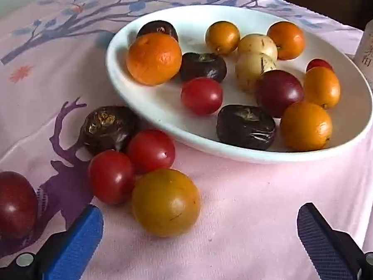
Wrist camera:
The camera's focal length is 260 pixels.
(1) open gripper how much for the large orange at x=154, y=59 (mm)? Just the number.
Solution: 46
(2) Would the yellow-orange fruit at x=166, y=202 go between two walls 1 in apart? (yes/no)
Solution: no
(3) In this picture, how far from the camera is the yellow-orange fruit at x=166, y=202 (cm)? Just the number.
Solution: 12.2
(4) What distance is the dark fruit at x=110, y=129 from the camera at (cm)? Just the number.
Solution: 16.3
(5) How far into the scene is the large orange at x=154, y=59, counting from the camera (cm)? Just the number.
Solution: 19.2
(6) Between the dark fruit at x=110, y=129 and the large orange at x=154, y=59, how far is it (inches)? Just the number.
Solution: 2.7
